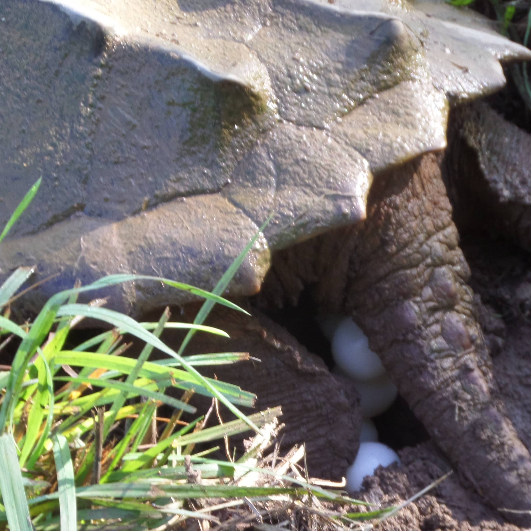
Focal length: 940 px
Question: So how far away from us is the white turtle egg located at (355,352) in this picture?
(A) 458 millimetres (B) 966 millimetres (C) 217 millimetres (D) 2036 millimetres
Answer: (A) 458 millimetres

